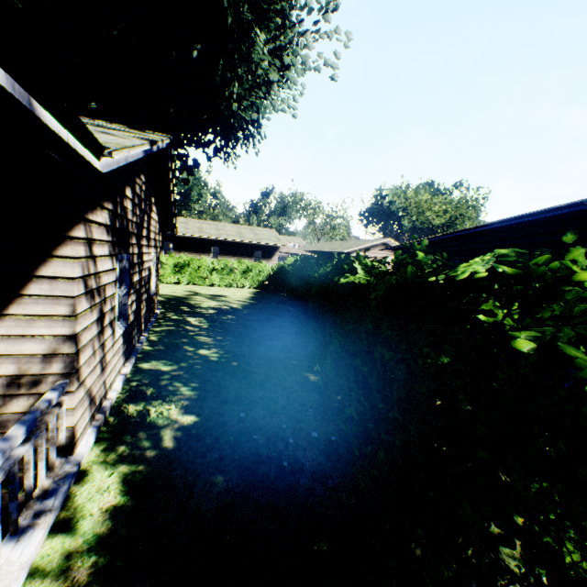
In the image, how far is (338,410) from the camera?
19.2ft

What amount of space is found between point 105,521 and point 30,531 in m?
0.62

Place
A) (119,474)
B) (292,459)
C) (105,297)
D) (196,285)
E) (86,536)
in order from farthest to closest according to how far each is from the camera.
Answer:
(196,285), (105,297), (292,459), (119,474), (86,536)

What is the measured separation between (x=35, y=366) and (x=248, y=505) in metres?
2.96

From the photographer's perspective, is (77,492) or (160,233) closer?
(77,492)

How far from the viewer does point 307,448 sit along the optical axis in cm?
456

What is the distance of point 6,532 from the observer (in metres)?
2.75

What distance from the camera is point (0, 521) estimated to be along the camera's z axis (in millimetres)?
2361

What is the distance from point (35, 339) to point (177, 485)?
241 cm

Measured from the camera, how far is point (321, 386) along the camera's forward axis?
5688 mm

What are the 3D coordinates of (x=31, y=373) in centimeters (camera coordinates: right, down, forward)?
(-305, 94, 342)

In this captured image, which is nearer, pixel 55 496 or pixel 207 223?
pixel 55 496

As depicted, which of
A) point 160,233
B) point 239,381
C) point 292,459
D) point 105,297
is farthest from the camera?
point 160,233

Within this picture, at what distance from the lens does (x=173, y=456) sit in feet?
13.5

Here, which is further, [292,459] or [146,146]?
[292,459]

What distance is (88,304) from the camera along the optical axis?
393 centimetres

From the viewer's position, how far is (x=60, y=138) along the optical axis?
1750 mm

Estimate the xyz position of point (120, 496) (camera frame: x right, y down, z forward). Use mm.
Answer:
(-1994, 2343, 3385)

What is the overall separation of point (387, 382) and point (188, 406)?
3.85 metres

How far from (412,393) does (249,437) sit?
120 inches

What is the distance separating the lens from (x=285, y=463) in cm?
409

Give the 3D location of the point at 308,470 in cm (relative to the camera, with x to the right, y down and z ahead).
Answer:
(21, 247, 411)

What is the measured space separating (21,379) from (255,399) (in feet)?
12.1
